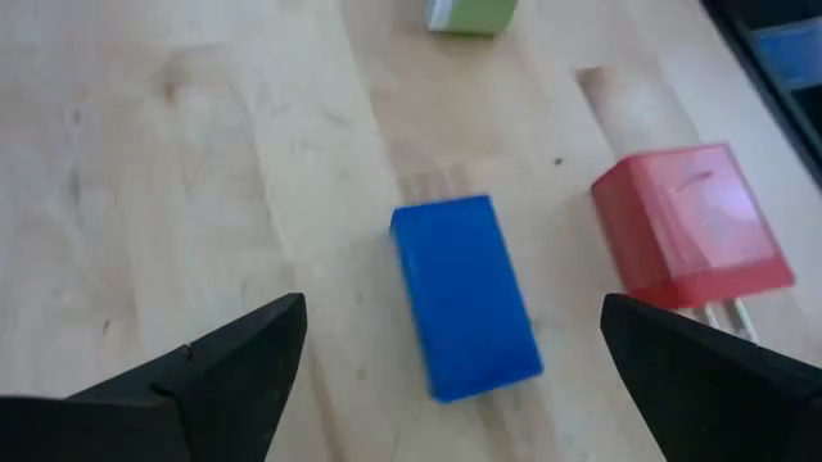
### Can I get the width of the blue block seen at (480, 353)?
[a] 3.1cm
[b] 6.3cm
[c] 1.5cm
[a] 3.1cm

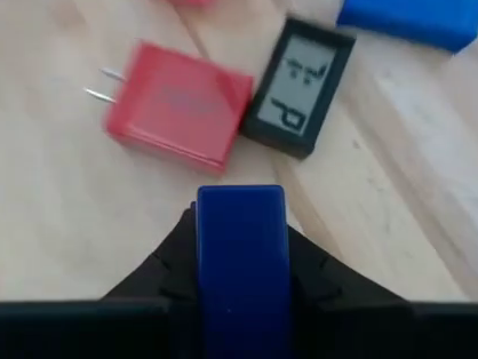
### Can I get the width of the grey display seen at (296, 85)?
2.2cm.

